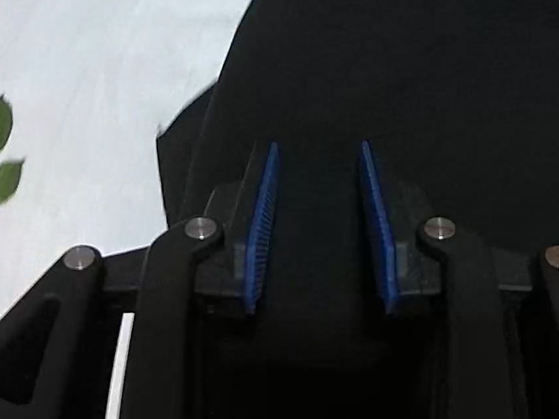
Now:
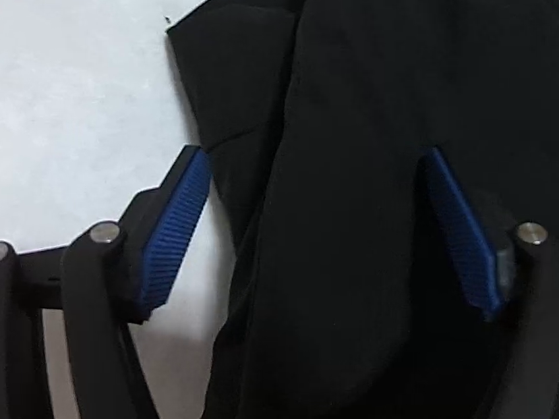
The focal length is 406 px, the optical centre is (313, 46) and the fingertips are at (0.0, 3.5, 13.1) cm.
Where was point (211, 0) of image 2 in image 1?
[189, 106]
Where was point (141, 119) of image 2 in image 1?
[136, 218]
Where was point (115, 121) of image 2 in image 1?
[117, 221]
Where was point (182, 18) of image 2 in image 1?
[169, 126]
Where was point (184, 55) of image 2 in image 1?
[162, 162]
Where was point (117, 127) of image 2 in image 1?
[118, 225]
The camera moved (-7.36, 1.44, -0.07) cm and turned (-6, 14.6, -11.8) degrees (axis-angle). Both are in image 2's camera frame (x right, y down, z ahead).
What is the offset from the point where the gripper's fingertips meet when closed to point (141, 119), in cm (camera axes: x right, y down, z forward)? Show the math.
Match in image 1: (136, 218)
Lens distortion: too large to triangulate
Depth ≈ 15.4 cm
Right of the camera ≈ -7.0 cm
Down from the camera ≈ 3.0 cm
Offset = (right, down, depth) - fingertips = (-7.0, 3.0, 15.4) - (0.0, 3.5, 13.1) = (-7.0, -0.5, 2.3) cm
Between the fingers? no
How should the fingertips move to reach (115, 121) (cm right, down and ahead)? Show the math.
Match in image 1: (117, 221)
Lens distortion: too large to triangulate
Depth ≈ 14.9 cm
Right of the camera ≈ -8.0 cm
Down from the camera ≈ 3.0 cm
Offset = (right, down, depth) - fingertips = (-8.0, 3.0, 14.9) - (0.0, 3.5, 13.1) = (-8.0, -0.5, 1.8) cm
Between the fingers? no
